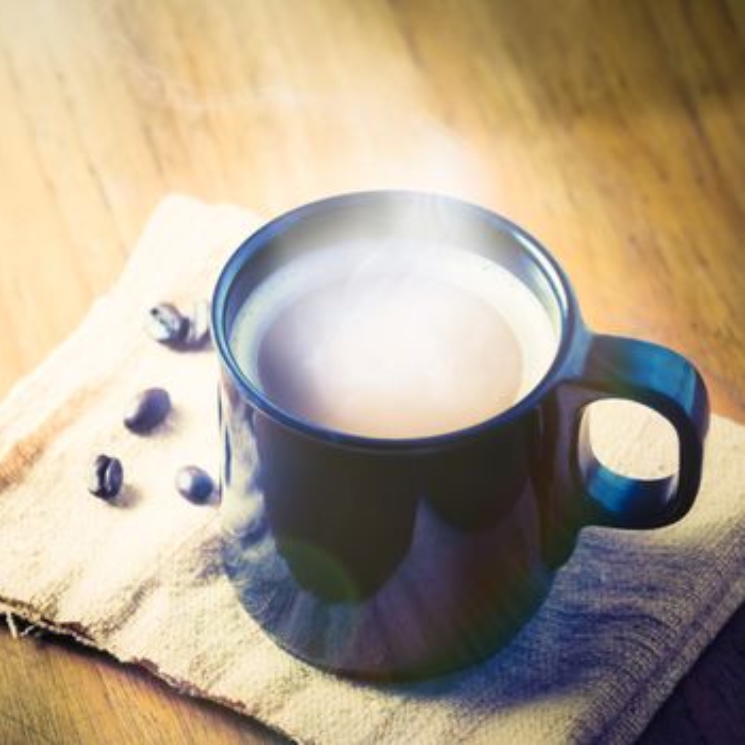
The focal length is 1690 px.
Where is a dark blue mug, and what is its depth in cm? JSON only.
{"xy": [439, 494], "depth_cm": 37.3}
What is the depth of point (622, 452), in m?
0.47
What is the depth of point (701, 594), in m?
0.44
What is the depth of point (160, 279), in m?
0.54
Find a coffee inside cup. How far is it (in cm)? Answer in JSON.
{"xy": [392, 337], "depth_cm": 42.3}
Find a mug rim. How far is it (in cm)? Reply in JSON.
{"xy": [369, 199], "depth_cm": 41.4}
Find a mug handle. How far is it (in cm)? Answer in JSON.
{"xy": [652, 392], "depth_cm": 36.7}
